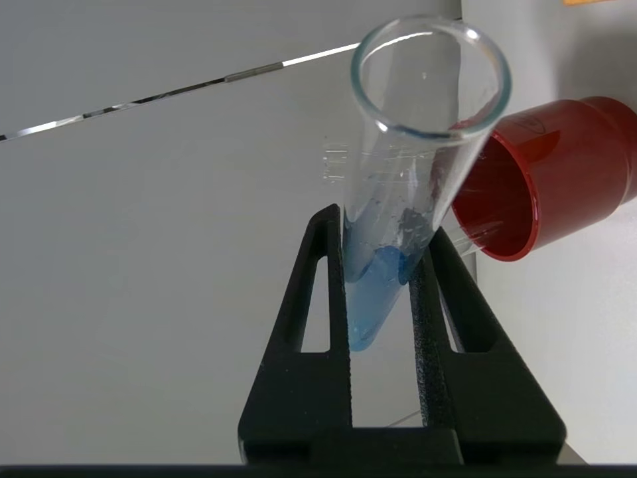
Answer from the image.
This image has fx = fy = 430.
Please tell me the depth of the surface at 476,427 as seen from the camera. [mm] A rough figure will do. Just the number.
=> 66
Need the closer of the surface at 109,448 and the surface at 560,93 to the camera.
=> surface at 560,93
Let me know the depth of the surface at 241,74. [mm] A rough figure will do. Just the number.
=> 319
